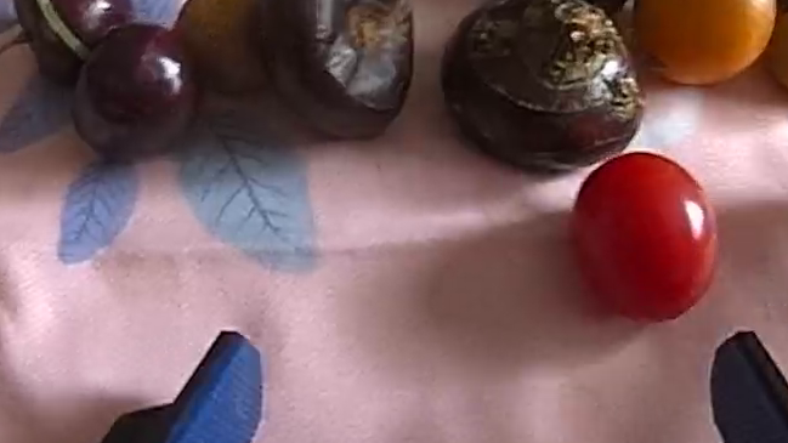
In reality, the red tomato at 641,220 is three centimetres wide.
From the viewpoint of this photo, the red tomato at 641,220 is thirteen centimetres away.
